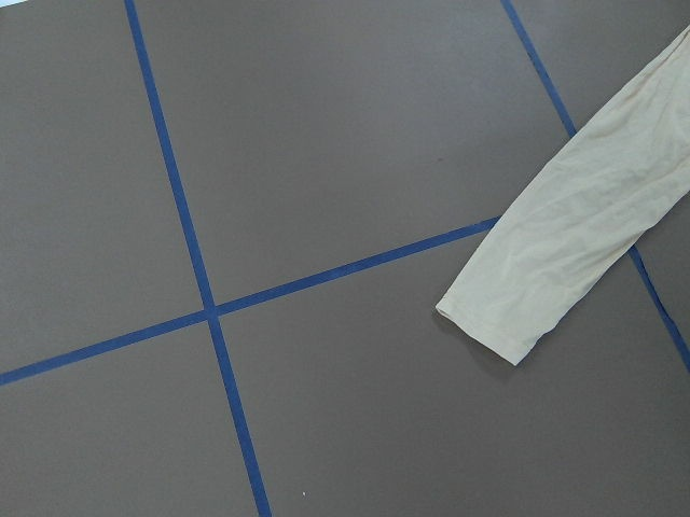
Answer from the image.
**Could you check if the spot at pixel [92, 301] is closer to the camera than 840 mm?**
Yes.

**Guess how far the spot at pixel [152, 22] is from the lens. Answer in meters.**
Approx. 0.544 m.

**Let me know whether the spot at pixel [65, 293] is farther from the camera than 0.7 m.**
No.

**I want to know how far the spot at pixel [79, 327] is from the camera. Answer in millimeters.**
Approx. 452 mm.

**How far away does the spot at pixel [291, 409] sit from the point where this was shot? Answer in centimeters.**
Approx. 43.8 cm.

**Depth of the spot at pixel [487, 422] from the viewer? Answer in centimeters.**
Approx. 44.0 cm.

